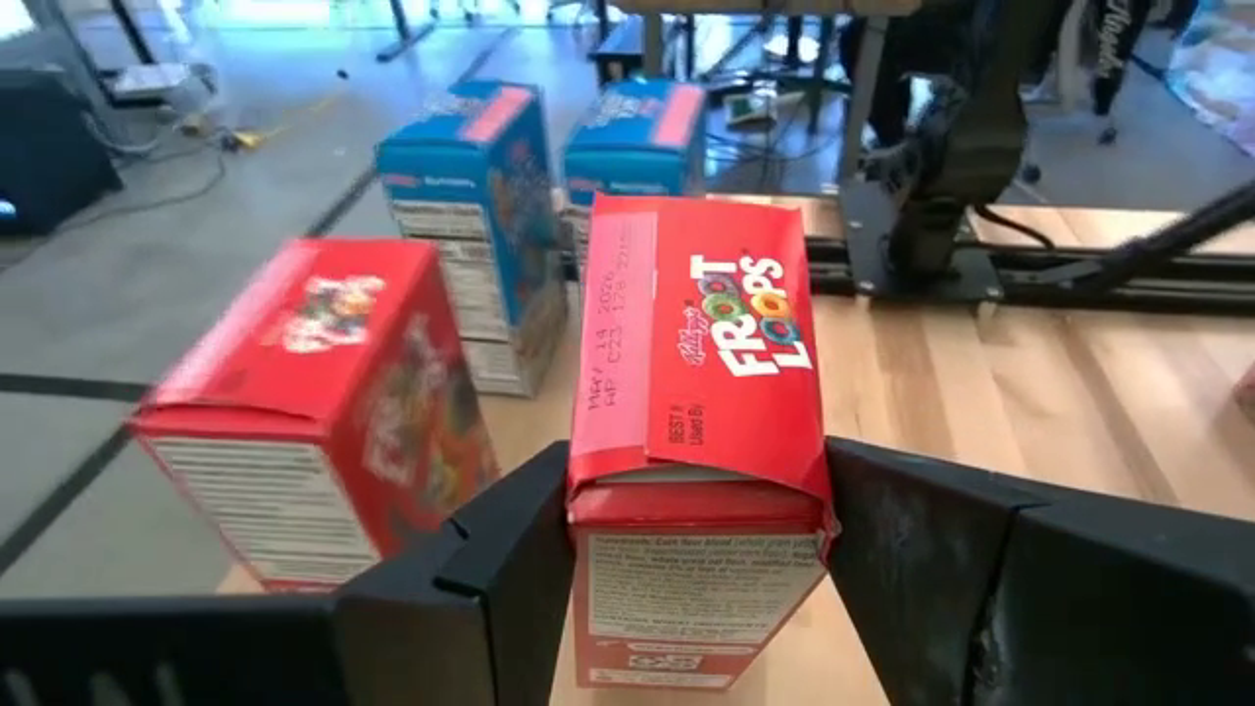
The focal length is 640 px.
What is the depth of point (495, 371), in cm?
29.4
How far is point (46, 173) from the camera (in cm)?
248.6
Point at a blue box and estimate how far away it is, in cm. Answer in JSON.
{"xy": [634, 155], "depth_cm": 21.4}
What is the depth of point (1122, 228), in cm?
66.0
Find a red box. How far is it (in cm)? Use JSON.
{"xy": [306, 424], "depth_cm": 13.1}
